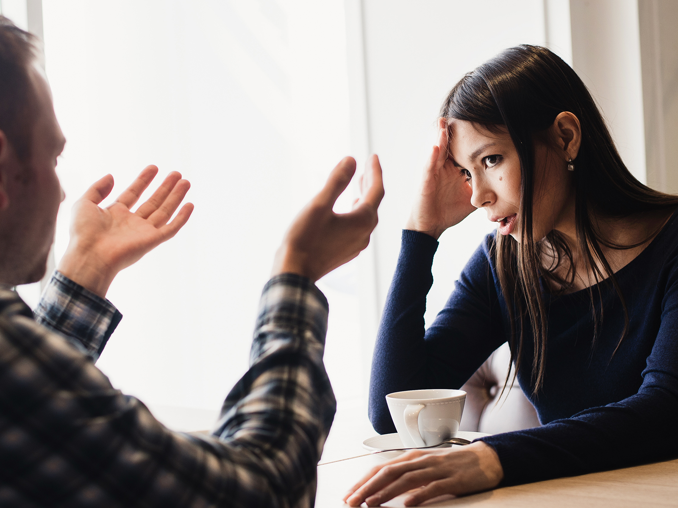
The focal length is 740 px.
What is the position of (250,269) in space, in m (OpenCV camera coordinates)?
(-0.37, 0.06, 3.03)

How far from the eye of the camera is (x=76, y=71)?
2.80 metres

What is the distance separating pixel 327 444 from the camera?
130 cm

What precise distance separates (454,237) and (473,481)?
180 cm

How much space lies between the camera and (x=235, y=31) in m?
3.08

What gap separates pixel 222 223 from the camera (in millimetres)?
3046

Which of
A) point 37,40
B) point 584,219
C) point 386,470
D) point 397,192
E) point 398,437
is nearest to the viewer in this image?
point 37,40

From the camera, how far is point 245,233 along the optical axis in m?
3.03

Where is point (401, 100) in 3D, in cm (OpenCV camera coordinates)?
(23, -56, 271)

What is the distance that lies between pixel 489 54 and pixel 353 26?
58cm

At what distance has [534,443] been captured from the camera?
93cm

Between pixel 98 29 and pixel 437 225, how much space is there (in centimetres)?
197

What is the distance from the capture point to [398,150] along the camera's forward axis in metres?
2.73

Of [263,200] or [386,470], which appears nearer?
[386,470]

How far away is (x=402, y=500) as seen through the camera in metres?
0.83

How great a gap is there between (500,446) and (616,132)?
1758mm

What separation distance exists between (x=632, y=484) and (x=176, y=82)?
2589 millimetres

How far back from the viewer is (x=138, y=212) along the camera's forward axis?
1008 millimetres

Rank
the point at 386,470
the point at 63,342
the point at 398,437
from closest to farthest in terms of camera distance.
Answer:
1. the point at 63,342
2. the point at 386,470
3. the point at 398,437

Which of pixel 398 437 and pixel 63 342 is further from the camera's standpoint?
pixel 398 437

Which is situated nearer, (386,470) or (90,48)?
(386,470)

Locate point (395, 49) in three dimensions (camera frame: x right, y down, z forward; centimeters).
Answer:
(20, -75, 271)

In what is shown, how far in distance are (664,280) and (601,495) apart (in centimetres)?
55
